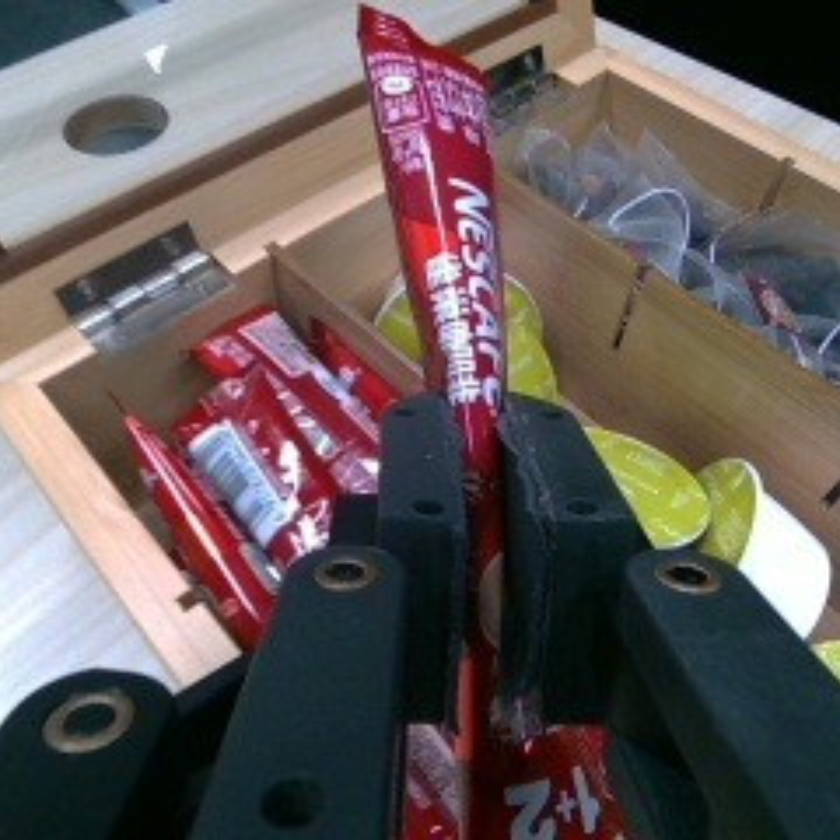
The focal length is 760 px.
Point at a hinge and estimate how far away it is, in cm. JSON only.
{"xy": [145, 288], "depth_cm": 19.5}
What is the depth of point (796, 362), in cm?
18.2
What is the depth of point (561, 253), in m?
0.221
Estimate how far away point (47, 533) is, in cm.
23.6
